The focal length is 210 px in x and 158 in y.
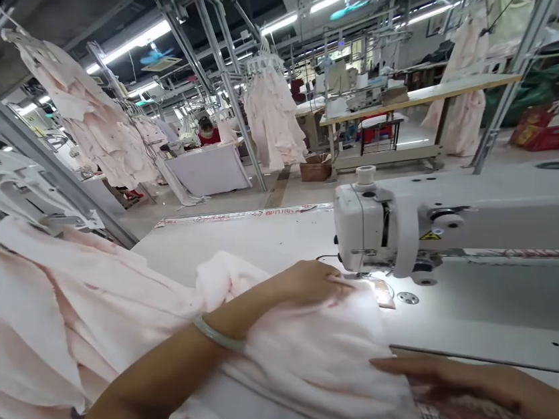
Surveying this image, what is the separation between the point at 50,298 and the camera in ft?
0.625

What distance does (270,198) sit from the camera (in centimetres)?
243.4

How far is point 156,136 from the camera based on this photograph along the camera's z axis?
2.376m

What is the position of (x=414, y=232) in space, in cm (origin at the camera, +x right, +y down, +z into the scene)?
(9.4, 2.3, 18.4)

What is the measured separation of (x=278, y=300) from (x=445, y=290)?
0.812 feet

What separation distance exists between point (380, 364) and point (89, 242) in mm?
372

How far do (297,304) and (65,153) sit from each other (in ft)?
17.667

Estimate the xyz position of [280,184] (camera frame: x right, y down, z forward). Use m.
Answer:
(-0.013, -0.408, 2.726)

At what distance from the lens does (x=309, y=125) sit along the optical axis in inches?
135.00

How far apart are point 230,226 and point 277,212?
146mm

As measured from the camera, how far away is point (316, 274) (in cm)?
29.7

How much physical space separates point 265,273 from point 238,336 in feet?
0.494

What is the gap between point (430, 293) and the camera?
0.351 meters

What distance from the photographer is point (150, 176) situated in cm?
240.9

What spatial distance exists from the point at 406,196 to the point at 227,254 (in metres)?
0.337

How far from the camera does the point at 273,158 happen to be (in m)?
2.335

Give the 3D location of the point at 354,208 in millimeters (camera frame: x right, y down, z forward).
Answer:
(67, 0, 226)

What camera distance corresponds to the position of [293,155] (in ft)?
8.081
